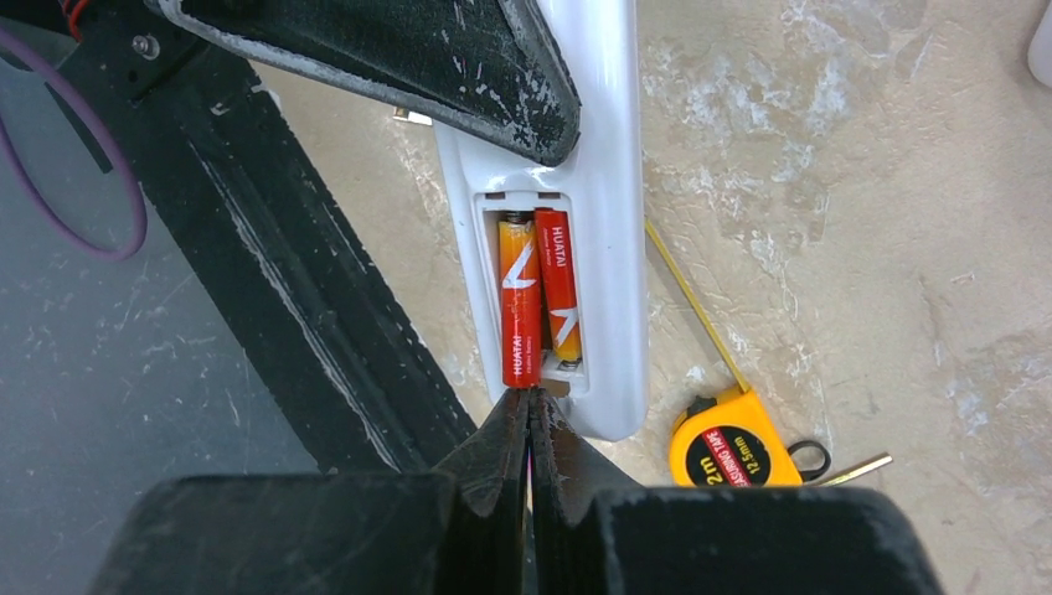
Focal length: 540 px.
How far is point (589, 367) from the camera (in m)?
0.143
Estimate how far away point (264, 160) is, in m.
0.312
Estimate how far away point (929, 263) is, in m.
0.247
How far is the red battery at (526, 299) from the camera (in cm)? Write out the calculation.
True span ≈ 1.0 cm
Opposite edges: (501, 300), (541, 299)
Span in pixels = √((541 − 501)² + (300 − 299)²) = 40 px
Distance = focal length × true span ÷ span in pixels = 540 × 1.0 ÷ 40 = 13.5 cm
